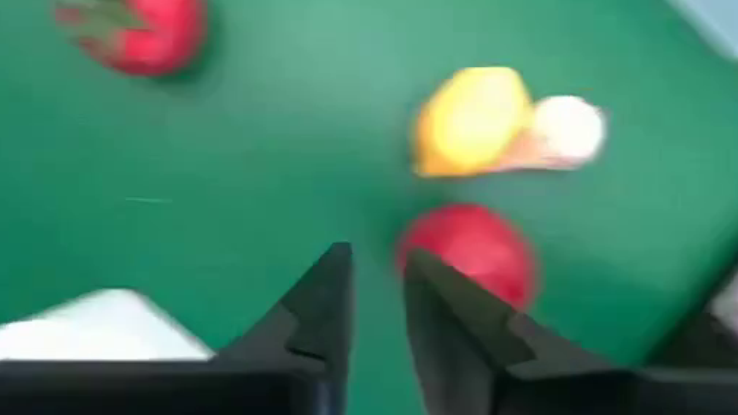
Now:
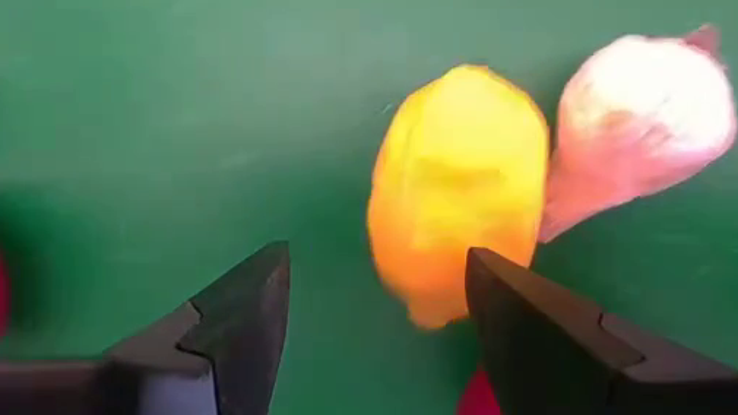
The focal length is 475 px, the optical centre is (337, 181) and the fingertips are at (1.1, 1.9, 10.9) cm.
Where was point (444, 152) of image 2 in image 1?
[481, 100]
